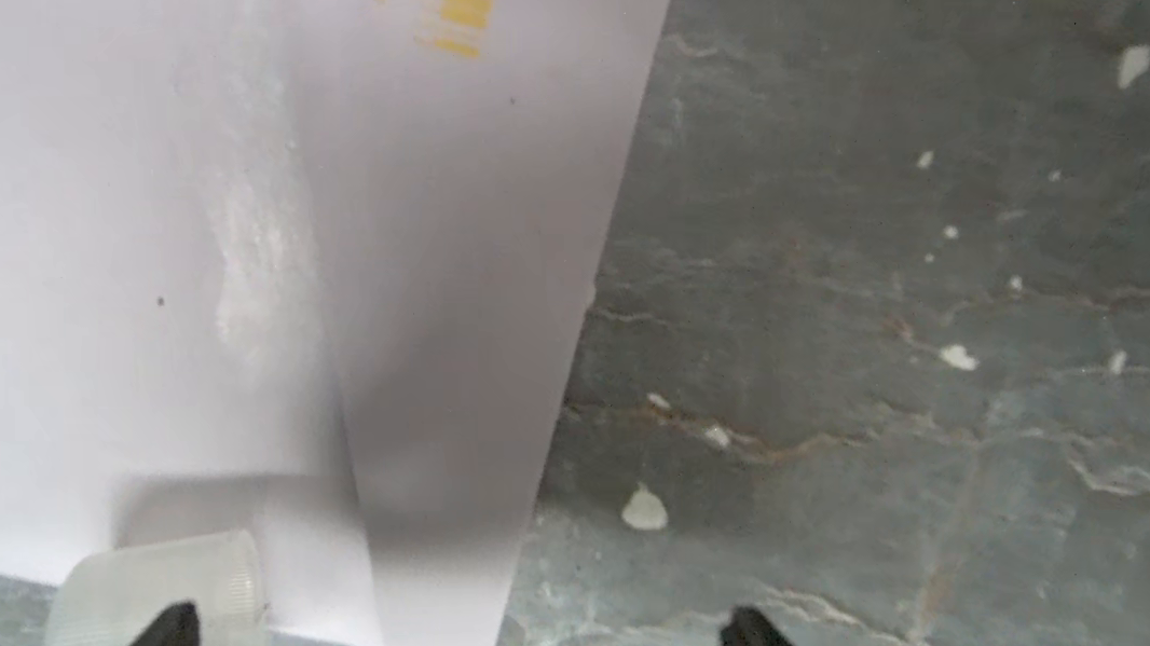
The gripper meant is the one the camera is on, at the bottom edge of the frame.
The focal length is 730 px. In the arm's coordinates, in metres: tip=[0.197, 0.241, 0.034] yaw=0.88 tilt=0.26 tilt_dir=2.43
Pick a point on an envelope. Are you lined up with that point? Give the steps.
Envelope: at (104, 83)
Going straight down, the gripper lands at: (458, 522)
Gap right in the picture ≈ -0.050 m
Gap up in the picture ≈ 0.067 m
Picture right, in the arm's axes = (cos(yaw), sin(yaw)) = (cos(0.88), sin(0.88)) = (0.637, 0.771)
Picture up, in the arm's axes = (-sin(yaw), cos(yaw)) = (-0.771, 0.637)
Move = gap right × picture right + gap up × picture up = -0.050 × (0.637, 0.771) + 0.067 × (-0.771, 0.637) = (-0.084, 0.004) m
New position = tip + move = (0.197, 0.241) + (-0.084, 0.004) = (0.113, 0.245) m
Length of the move = √((-0.084)² + 0.004²) = 0.084 m
Lined up (within 0.02 m)? 0.084 ≥ 0.02, so no
